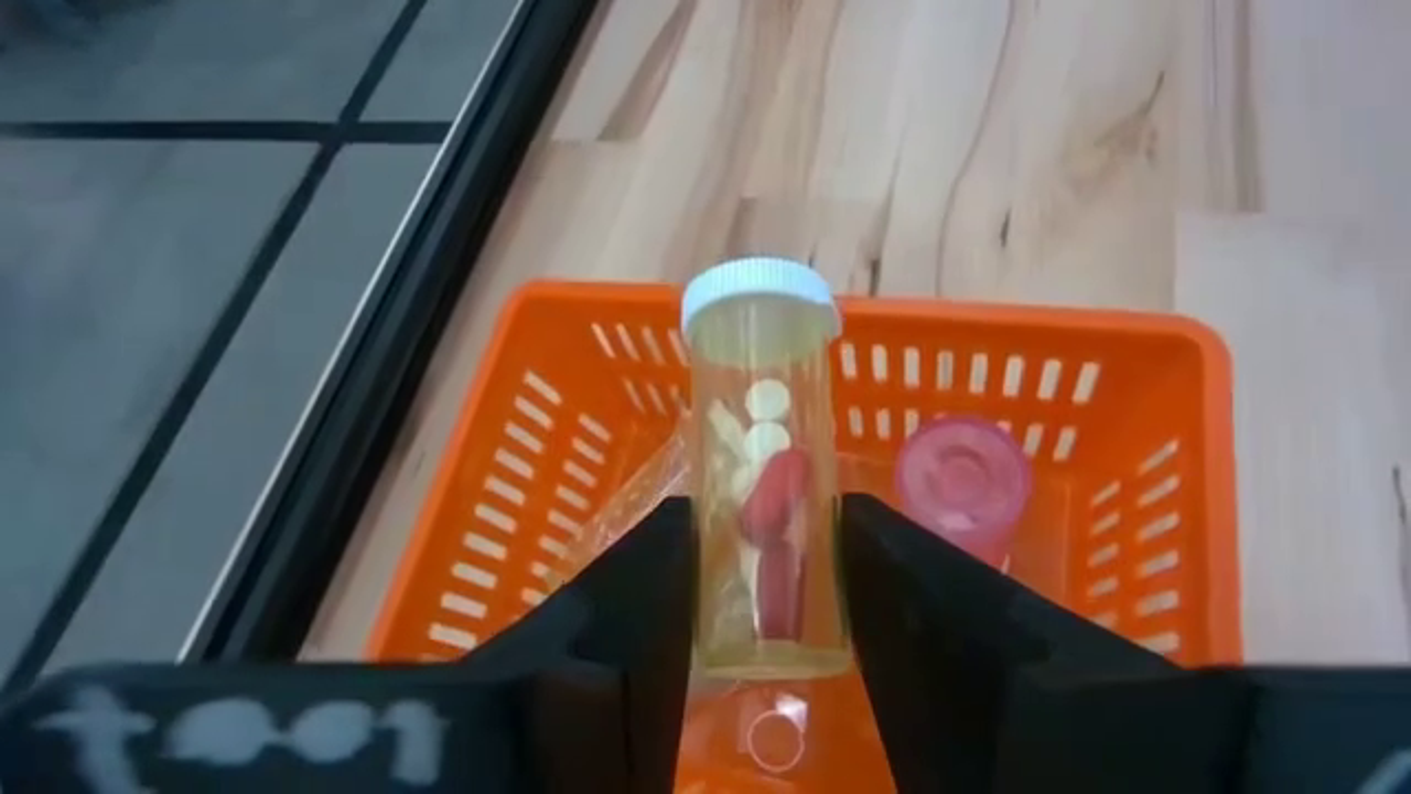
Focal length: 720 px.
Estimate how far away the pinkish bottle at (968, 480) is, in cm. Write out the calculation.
Real span ~ 2.2 cm
Edges: (903, 448), (1023, 508)
Span in pixels = sqrt((1023 - 903)**2 + (508 - 448)**2) = 134 px
Distance from the camera = focal length * real span / span in pixels = 720 * 2.2 / 134 = 11.8 cm
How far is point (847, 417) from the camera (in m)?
0.178
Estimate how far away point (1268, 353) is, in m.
0.176
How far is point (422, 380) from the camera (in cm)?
24.6
